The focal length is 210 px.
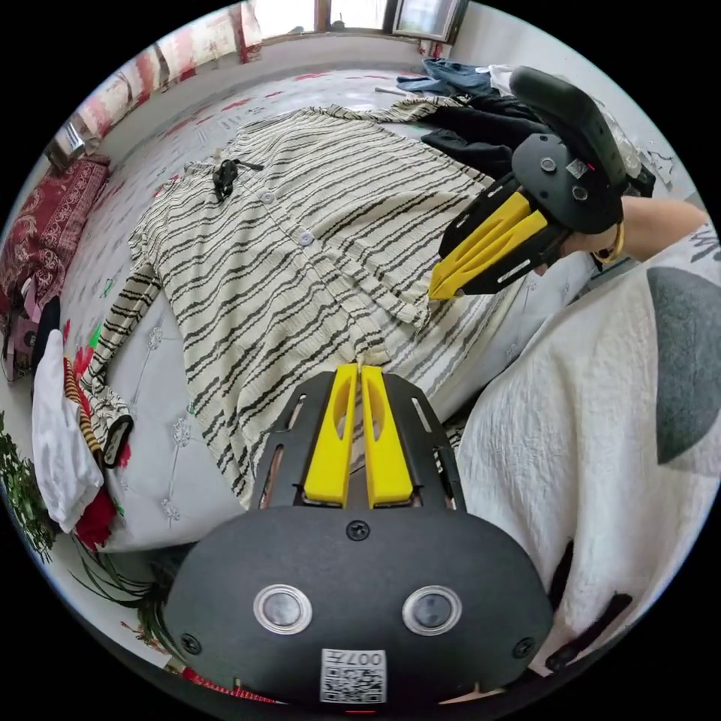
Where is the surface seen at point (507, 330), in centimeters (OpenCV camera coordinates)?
(18.3, -4.5, 22.8)

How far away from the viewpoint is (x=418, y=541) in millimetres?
43

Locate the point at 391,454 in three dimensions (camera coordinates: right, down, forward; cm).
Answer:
(1.1, 3.2, 7.4)

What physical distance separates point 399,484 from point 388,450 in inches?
0.56

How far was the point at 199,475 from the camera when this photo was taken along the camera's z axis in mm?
186

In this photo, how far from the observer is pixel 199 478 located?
0.608 ft

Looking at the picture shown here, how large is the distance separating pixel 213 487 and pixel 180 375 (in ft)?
0.459

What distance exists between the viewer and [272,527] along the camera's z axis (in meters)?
0.044

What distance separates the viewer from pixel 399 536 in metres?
0.044

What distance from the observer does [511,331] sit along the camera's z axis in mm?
229

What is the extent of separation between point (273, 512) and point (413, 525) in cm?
3.9

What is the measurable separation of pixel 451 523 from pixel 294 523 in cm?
4.3

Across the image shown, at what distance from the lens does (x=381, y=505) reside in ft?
0.200

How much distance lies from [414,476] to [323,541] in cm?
3.7

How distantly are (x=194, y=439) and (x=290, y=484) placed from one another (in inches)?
8.76

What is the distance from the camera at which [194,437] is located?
0.635 ft

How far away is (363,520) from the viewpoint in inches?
1.88

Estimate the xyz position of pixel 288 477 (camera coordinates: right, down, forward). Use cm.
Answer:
(-2.5, 3.7, 6.3)
